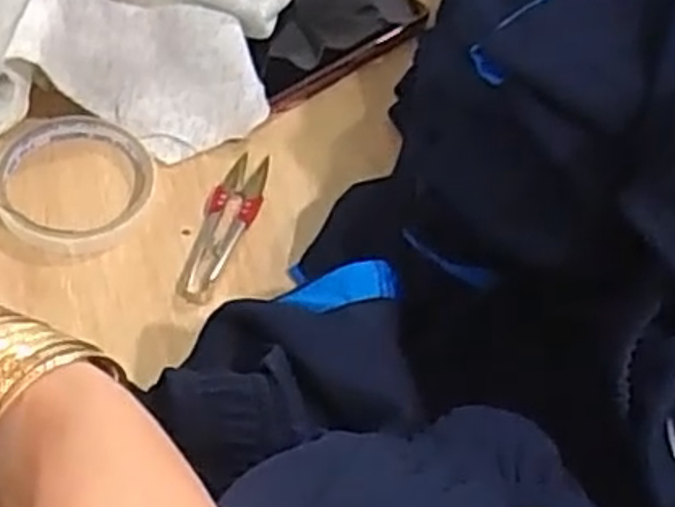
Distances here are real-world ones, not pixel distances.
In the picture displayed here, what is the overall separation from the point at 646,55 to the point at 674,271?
10.4 cm

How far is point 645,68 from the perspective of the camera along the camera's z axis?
0.371 metres

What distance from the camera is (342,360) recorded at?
1.229 feet

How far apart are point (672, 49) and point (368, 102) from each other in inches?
8.63

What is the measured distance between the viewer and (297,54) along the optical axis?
25.54 inches

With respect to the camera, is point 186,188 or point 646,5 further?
point 186,188

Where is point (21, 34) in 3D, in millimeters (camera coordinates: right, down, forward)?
(-156, -108, 441)

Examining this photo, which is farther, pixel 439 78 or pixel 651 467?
pixel 439 78

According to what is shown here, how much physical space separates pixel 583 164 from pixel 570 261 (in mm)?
37

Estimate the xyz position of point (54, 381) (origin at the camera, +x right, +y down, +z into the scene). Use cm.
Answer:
(-6.2, 2.8, 19.8)

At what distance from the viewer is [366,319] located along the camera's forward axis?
39.5cm

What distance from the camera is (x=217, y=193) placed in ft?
1.648

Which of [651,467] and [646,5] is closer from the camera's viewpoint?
[651,467]

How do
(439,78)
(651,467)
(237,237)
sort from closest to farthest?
1. (651,467)
2. (439,78)
3. (237,237)

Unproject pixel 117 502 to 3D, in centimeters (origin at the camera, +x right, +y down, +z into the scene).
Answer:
(-4.1, 4.6, 16.8)

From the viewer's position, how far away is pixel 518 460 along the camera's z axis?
0.287 metres

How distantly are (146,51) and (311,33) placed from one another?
0.176 m

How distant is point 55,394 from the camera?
0.636 ft

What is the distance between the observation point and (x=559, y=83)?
384 millimetres

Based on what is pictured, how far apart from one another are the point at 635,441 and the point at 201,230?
0.262 metres

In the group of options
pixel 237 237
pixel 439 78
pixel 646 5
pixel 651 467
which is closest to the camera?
pixel 651 467

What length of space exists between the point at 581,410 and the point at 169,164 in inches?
10.48

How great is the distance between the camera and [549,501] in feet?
0.901
